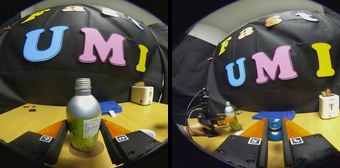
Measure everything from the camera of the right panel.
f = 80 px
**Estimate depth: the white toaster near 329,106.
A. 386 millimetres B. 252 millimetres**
B

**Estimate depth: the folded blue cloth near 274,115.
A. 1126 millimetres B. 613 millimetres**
B

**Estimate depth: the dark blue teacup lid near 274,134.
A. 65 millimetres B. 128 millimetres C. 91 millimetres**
C

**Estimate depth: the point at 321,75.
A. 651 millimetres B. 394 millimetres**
B

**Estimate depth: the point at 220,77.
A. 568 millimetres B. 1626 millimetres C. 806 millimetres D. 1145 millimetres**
D

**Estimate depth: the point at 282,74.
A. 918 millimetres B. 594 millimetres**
B

